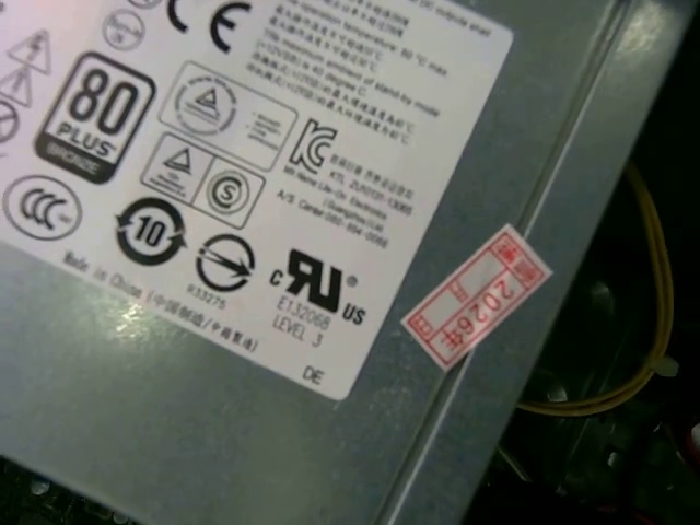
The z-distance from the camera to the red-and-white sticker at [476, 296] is 0.044 m.
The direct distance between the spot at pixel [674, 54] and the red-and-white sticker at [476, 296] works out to 0.034 m.
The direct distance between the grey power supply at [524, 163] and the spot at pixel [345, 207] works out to 0.019 m.
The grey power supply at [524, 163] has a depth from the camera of 0.045 m.
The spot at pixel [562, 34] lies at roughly 0.045 m from the camera.
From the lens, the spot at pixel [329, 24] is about 0.045 m away.
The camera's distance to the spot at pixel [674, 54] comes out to 0.046 m.
